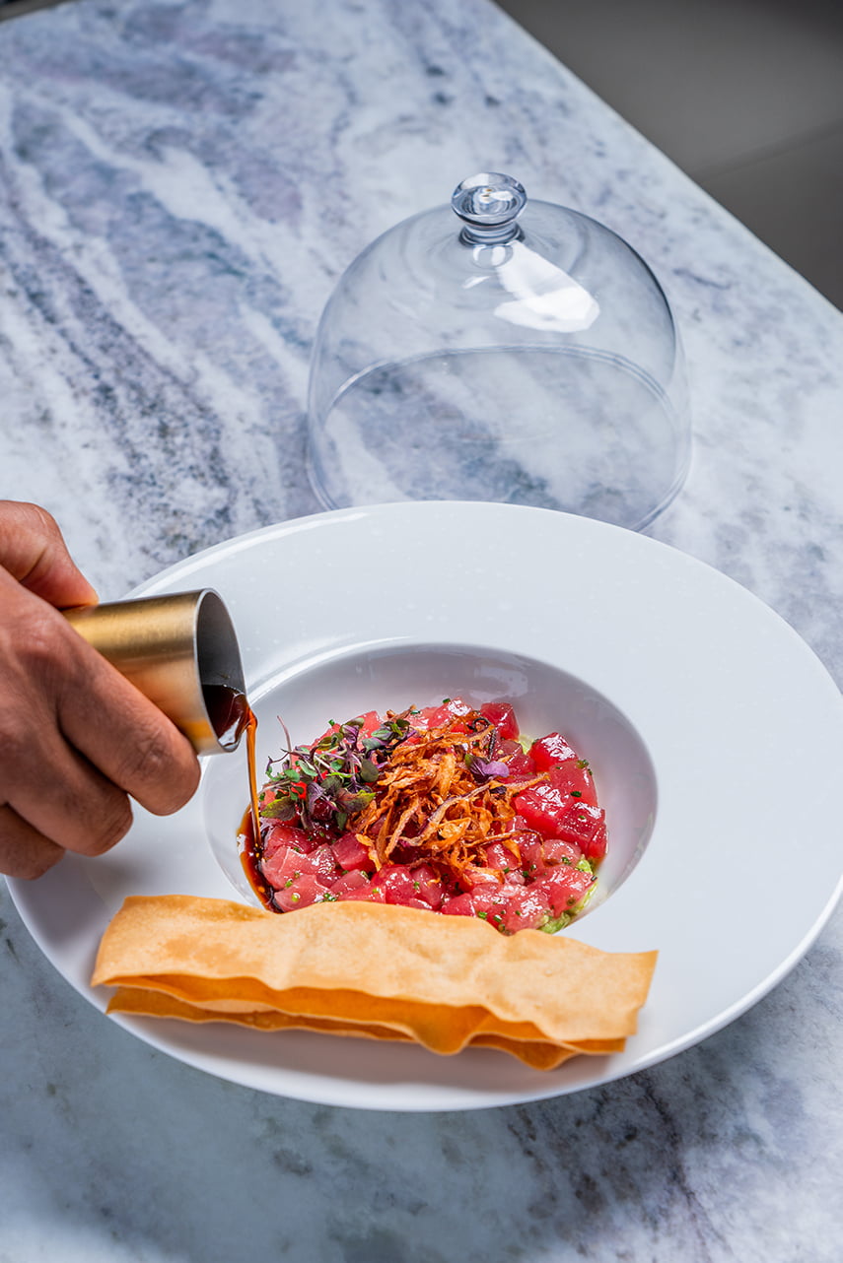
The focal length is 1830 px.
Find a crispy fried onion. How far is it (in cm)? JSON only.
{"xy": [442, 800], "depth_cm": 59.2}
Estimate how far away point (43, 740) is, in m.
0.51
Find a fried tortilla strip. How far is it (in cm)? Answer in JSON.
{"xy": [373, 975], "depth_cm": 50.0}
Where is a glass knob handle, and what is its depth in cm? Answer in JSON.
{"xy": [489, 207], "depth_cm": 68.0}
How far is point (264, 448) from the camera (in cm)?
76.8
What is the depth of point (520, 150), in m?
0.92
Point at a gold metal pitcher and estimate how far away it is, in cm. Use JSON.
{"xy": [175, 659], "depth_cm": 52.5}
